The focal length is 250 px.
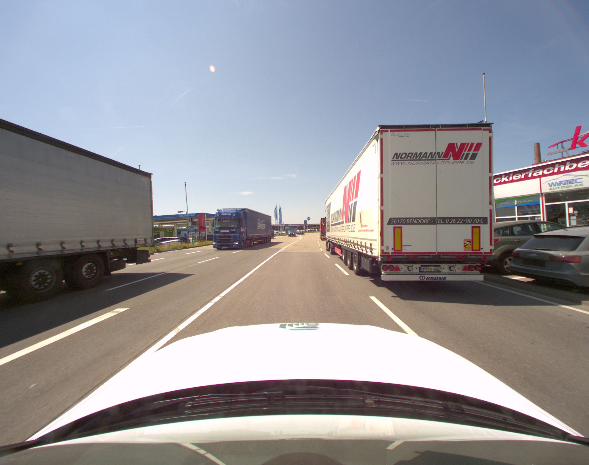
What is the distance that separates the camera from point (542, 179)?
14944 millimetres

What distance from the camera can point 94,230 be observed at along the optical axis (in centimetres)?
741

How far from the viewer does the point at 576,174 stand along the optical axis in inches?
534

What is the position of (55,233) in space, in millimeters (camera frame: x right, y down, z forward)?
(-5981, 11, 6234)

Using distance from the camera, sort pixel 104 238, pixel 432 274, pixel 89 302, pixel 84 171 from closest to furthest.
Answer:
pixel 432 274 < pixel 89 302 < pixel 84 171 < pixel 104 238

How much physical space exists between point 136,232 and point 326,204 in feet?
41.6

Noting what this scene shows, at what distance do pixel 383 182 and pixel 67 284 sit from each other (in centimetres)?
840

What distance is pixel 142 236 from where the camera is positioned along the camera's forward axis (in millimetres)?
9641

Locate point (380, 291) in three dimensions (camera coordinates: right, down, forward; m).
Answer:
(1.94, 1.29, 5.53)

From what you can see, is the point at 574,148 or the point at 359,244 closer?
the point at 359,244

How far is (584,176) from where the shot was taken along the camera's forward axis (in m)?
13.3

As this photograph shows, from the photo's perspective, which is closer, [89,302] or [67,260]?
[89,302]

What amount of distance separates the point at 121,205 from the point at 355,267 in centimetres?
853

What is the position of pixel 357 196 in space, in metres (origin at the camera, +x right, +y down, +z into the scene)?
(1.97, -1.12, 7.65)

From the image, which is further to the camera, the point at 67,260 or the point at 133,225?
the point at 133,225

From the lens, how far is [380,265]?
6.17 m

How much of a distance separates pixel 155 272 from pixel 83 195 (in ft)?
13.7

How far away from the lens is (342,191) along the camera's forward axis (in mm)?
10676

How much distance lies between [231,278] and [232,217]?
15.0 m

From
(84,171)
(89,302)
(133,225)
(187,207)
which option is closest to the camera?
(89,302)

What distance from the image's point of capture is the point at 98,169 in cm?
763

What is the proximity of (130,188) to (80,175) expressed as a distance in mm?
2049

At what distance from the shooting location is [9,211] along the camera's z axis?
5.28 metres
